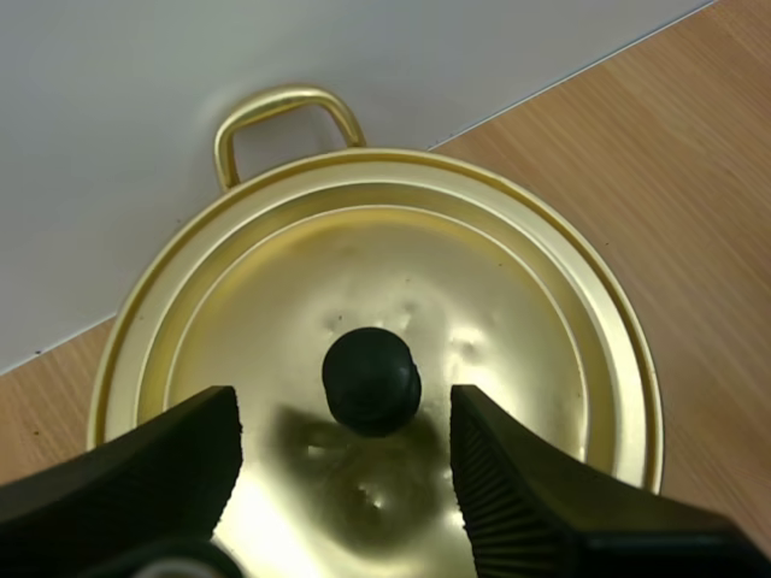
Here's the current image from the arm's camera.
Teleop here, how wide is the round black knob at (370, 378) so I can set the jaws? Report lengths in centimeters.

2.4 centimeters.

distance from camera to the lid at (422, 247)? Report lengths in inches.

6.5 inches.

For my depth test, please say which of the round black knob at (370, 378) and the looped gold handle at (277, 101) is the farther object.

The looped gold handle.

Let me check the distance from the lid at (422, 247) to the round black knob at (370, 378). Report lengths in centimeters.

6.1 centimeters.

